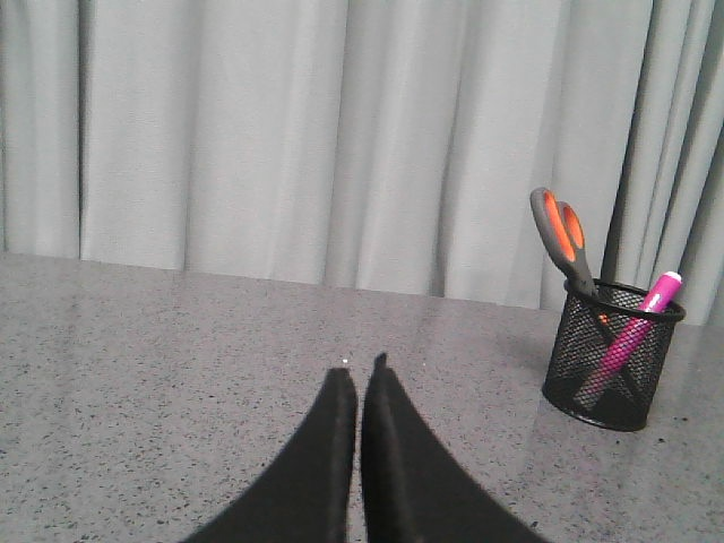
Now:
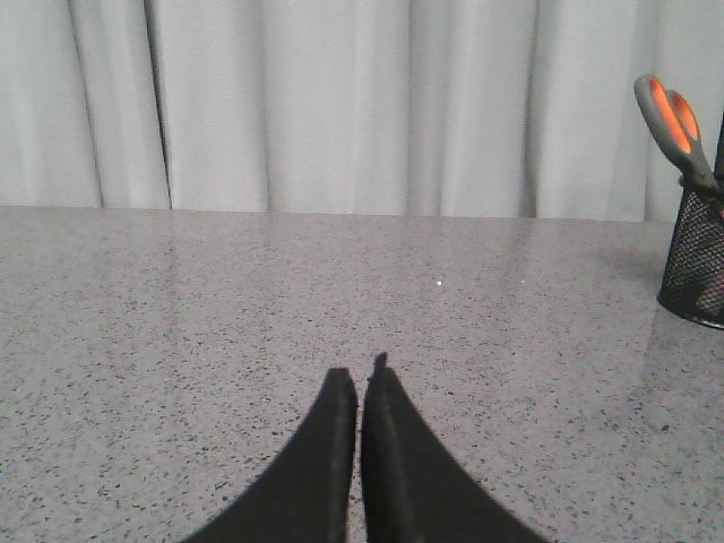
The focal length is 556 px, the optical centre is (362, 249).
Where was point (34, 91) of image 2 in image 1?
out of view
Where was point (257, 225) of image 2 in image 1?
[169, 285]
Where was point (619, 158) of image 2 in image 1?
[519, 250]
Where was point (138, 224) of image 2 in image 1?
[41, 274]
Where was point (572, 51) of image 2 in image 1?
[484, 151]
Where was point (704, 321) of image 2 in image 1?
[579, 416]
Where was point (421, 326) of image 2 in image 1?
hidden
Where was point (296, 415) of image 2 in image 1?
[187, 502]
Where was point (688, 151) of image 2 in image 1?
[572, 259]
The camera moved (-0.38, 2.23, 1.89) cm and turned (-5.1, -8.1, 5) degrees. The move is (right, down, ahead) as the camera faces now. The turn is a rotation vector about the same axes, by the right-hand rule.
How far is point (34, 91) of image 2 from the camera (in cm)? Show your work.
Same point in image 1: out of view, so can't triangulate
Depth: about 56.9 cm
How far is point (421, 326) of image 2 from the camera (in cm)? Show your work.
Same point in image 1: hidden, so can't triangulate
Depth: about 38.0 cm
